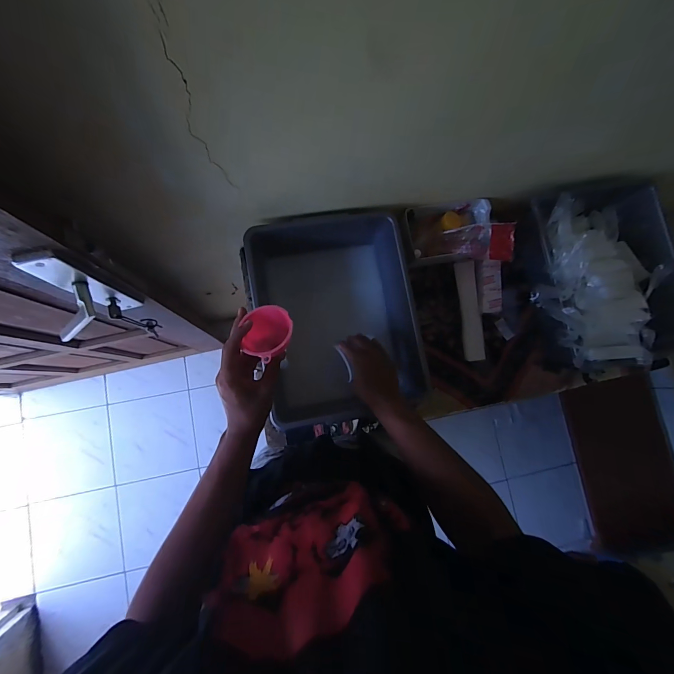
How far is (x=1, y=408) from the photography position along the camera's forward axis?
1.222 meters

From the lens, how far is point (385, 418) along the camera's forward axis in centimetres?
57.5

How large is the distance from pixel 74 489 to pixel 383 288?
1.345 meters

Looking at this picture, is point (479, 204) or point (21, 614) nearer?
point (479, 204)

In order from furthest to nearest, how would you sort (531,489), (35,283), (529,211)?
(531,489) → (529,211) → (35,283)

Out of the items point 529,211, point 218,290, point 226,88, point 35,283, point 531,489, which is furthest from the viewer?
point 531,489

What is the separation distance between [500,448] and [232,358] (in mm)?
1353

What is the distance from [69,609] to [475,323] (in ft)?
5.251

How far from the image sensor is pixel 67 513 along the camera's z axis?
1.230 m

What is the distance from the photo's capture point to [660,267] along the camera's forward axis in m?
0.704

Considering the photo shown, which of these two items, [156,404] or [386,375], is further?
[156,404]

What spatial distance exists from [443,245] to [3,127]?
2.306 feet

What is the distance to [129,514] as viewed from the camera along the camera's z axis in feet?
4.105

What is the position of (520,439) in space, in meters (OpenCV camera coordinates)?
(0.761, 0.425, 1.452)

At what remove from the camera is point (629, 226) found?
78.3cm

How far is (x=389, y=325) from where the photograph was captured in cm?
75.2

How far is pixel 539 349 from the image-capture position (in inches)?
30.71

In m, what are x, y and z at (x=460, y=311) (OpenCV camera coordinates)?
(0.281, -0.059, 0.791)

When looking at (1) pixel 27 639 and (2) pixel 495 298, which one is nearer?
(2) pixel 495 298

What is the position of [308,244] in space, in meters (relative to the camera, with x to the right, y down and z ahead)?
(-0.060, -0.193, 0.705)

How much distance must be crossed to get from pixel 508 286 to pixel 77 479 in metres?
1.569

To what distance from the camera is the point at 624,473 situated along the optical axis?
112.0 cm

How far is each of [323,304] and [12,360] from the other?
76.9 centimetres
